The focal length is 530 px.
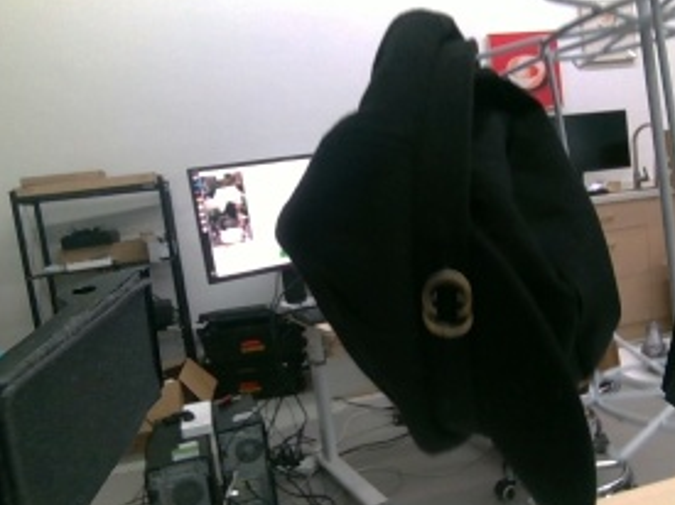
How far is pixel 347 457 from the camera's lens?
6.862ft

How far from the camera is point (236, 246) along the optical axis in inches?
68.07

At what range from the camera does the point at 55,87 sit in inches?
116.25

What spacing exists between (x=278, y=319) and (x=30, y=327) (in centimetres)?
138.3

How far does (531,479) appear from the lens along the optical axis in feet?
0.67

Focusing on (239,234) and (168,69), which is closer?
(239,234)

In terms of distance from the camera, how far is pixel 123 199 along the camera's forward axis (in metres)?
3.08

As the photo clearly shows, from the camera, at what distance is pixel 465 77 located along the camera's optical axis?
0.659ft

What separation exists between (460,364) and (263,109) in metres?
3.12

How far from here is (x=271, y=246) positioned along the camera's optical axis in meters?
1.77

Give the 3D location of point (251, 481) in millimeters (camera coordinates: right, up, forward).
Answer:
(-269, -721, 1669)

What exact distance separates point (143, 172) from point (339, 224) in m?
3.08

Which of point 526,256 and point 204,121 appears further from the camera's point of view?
point 204,121

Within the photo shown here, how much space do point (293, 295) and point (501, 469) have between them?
37.63 inches

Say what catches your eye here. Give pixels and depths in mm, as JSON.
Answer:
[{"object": "cap", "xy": [452, 273], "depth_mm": 191}]

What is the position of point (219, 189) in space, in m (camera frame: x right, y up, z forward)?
(-0.371, 0.198, 1.707)

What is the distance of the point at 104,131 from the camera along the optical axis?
9.864 ft
